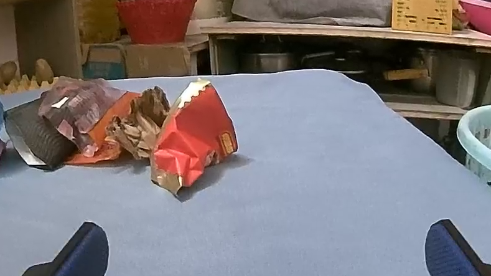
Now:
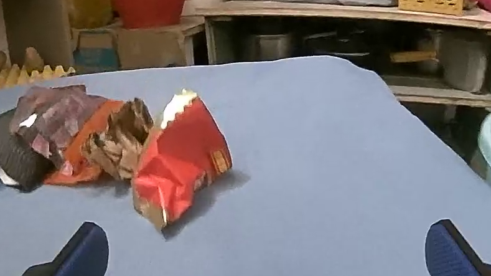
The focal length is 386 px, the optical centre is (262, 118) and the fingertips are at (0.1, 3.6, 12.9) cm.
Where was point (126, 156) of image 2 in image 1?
[145, 137]
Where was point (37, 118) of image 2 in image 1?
[67, 101]
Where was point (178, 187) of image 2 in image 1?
[193, 159]
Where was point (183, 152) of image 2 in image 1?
[197, 131]
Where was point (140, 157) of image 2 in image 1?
[159, 135]
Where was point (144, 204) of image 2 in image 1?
[160, 174]
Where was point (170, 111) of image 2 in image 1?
[187, 94]
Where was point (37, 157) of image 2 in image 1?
[62, 140]
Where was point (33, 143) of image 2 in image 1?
[59, 127]
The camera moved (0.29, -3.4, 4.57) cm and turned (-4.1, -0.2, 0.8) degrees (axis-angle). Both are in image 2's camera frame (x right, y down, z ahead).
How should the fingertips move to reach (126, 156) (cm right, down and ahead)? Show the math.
Match in image 1: (145, 137)
Lens distortion: small
With the camera's turn undone = (145, 137) rotated by (4.1, 0.2, -0.8) degrees = (147, 111)
Parallax in y = 111 − 156 = -45 px
Pixels from centre = 111 − 118 = -7 px
Depth = (focal length × move down − pixels from centre × move ahead) / parallax = (386 × (-3.4) − (-7) × 4.57) / (-45) = (-1312.4 − (-31.99)) / (-45) = -1280.41 / (-45) = 28.5 cm
Right of the camera ≈ -10.6 cm
Down from the camera ≈ 2.9 cm
From the fingertips = (right, down, depth) − fingertips = (-10.6, 2.9, 28.5) − (0.1, 3.6, 12.9) = (-10.7, -0.7, 15.6) cm
If I closed now, would that point be between the fingertips? no
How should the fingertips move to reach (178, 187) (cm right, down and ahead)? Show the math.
Match in image 1: (193, 159)
Lens distortion: small
With the camera's turn undone = (193, 159) rotated by (4.1, 0.2, -0.8) degrees = (195, 132)
Parallax in y = 132 − 187 = -55 px
Pixels from centre = 132 − 118 = 14 px
Depth = (focal length × move down − pixels from centre × move ahead) / parallax = (386 × (-3.4) − 14 × 4.57) / (-55) = (-1312.4 − 63.98) / (-55) = -1376.38 / (-55) = 25.0 cm
Right of the camera ≈ -5.6 cm
Down from the camera ≈ 4.6 cm
From the fingertips = (right, down, depth) − fingertips = (-5.6, 4.6, 25.0) − (0.1, 3.6, 12.9) = (-5.7, 1.0, 12.1) cm
If I closed now, would that point be between the fingertips? no
